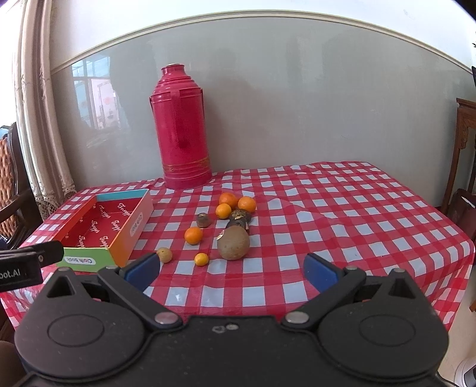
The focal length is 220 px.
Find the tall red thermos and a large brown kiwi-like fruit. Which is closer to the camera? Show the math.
Tall red thermos: pixel (183, 128), depth: about 55.6 cm
Large brown kiwi-like fruit: pixel (233, 242), depth: about 33.6 cm
Compare the depths: 33.6 < 55.6
Closer to the camera: large brown kiwi-like fruit
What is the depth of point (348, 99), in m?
0.637
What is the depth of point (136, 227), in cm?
41.2
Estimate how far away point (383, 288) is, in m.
0.065
